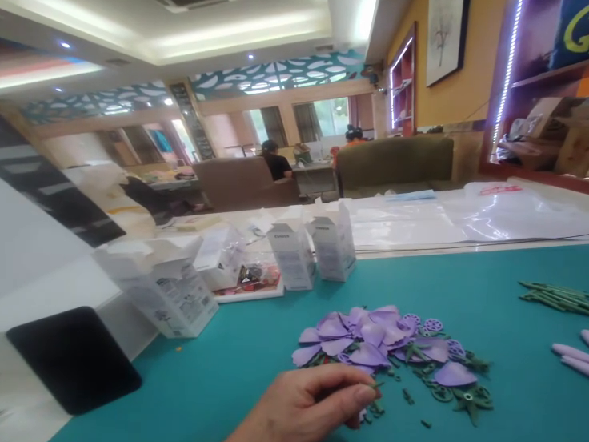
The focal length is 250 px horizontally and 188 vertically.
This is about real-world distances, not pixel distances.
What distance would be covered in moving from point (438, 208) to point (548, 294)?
606 millimetres

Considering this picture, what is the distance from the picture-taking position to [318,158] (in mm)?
4357

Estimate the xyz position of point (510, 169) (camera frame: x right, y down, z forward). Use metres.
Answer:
(1.056, -0.338, 1.114)

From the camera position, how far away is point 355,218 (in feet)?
3.115

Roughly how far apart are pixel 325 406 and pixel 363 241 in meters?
0.624

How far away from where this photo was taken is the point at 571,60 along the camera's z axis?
0.791m

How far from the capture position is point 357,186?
1.673 metres

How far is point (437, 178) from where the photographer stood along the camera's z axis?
4.989 ft

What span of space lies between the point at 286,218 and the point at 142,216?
0.793 meters

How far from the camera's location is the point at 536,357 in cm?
26.4

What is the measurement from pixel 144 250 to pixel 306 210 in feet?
0.982

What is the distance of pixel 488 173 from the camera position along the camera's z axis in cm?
128.8

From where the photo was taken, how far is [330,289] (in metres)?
0.511

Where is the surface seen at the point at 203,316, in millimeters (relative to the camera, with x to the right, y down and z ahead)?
(-165, 238, 482)

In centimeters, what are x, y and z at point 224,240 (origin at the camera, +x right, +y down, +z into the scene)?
(-16.2, 6.3, 63.3)

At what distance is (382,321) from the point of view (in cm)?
36.8
